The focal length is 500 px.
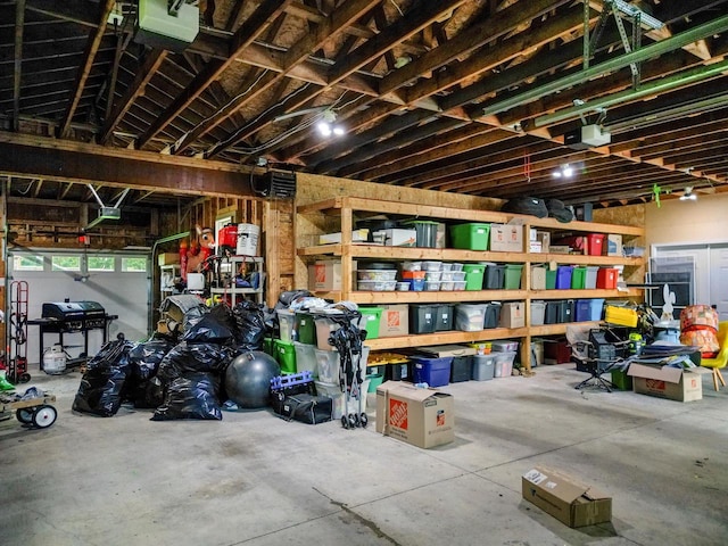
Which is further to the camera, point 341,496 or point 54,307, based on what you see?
point 54,307

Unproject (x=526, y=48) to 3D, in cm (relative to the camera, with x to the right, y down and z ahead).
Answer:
(108, -150, 331)

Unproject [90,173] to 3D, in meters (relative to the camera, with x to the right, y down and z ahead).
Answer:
(-3.06, -1.11, 5.55)

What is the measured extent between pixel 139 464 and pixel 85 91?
3.57 metres

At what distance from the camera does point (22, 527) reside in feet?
9.07

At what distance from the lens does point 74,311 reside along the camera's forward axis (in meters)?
8.38

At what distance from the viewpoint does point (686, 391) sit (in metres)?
5.69

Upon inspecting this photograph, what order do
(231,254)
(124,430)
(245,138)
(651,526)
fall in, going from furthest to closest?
1. (231,254)
2. (245,138)
3. (124,430)
4. (651,526)

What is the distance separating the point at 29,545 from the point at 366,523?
5.79ft

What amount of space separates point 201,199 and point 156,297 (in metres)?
3.09

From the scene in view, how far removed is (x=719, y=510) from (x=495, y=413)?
236cm

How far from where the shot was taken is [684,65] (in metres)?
3.64

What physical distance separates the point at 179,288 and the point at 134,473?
4.81 meters

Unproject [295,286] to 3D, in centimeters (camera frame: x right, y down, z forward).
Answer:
(-95, 18, 685)

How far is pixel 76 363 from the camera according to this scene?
8.12 metres

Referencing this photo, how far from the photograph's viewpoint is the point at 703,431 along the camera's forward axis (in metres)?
4.59

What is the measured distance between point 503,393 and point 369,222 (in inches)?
113

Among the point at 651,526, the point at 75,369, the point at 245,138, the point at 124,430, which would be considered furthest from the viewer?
the point at 75,369

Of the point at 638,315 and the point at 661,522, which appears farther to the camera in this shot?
the point at 638,315

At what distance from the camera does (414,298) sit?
6570mm

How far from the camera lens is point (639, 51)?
2.85m

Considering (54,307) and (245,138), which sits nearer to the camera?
(245,138)

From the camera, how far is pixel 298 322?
5.63 metres
